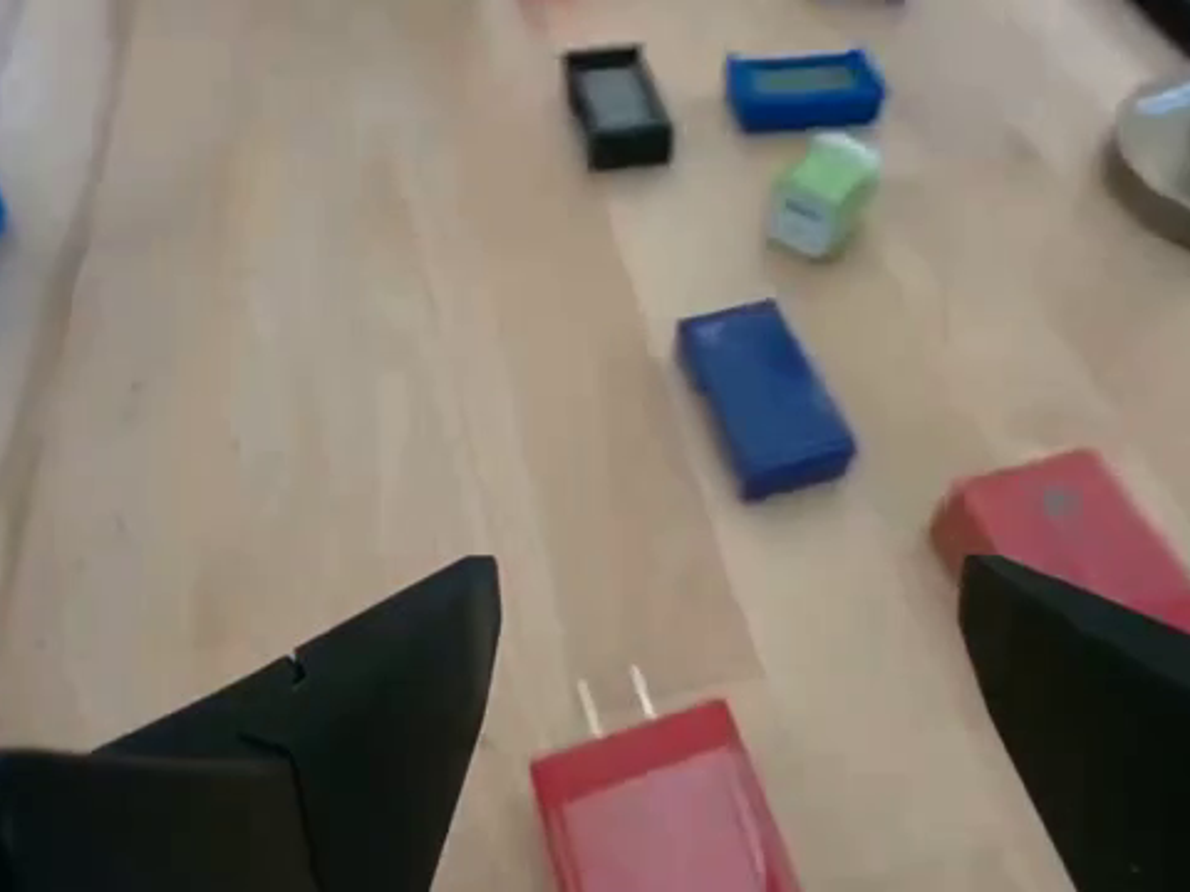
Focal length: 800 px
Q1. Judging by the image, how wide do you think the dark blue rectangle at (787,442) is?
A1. 34 millimetres

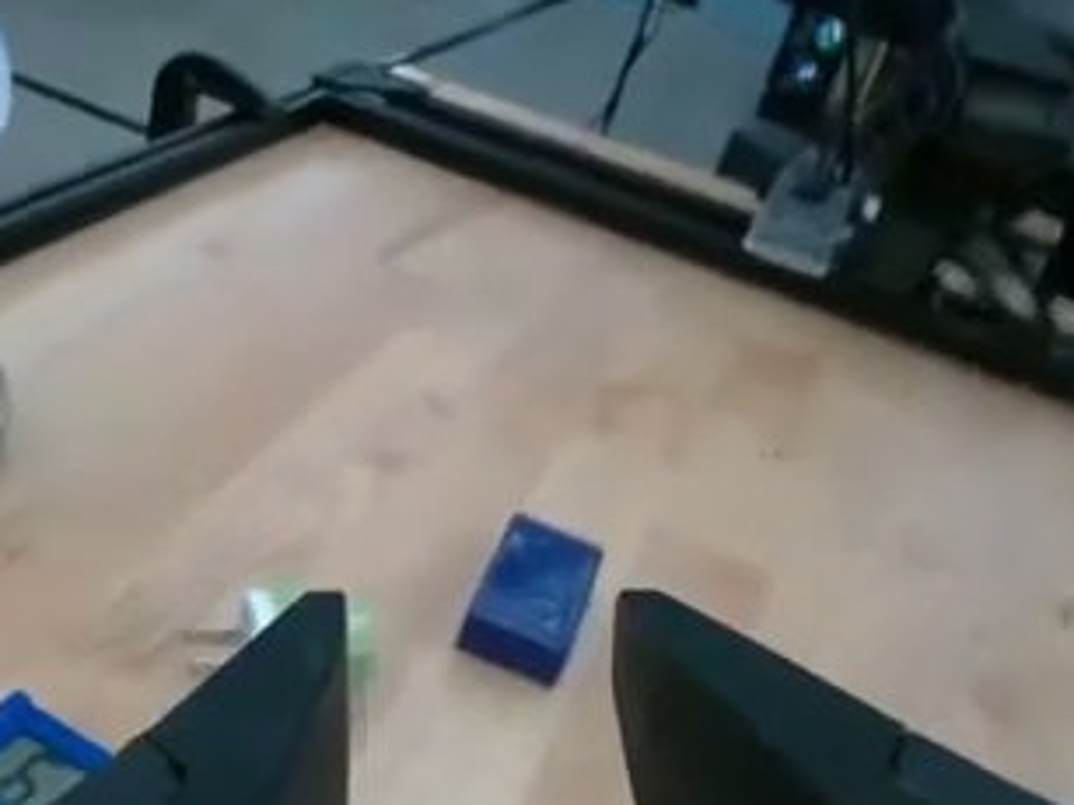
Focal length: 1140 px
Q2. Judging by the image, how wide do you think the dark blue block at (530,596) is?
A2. 34 millimetres

